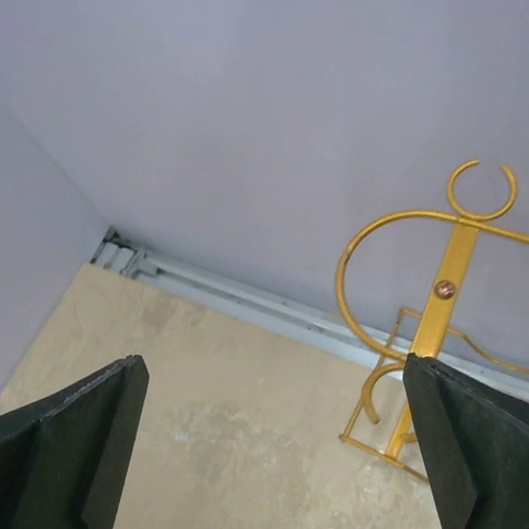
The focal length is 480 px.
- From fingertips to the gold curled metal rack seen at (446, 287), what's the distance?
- 112 millimeters
